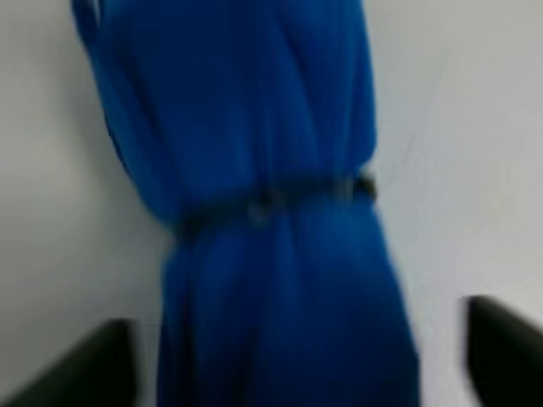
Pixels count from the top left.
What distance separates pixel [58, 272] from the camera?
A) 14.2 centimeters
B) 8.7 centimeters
A
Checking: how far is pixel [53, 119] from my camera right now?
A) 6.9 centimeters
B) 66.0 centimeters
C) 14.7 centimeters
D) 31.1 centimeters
C
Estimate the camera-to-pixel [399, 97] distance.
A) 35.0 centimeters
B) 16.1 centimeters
B
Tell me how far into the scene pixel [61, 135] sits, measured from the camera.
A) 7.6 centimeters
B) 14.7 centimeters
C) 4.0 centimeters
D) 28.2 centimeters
B
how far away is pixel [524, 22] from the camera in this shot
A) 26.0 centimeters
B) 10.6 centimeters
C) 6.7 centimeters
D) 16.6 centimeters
D
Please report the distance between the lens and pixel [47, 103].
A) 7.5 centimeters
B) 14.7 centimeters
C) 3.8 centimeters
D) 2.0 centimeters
B
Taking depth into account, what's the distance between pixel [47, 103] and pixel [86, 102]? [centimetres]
1.0 centimeters.
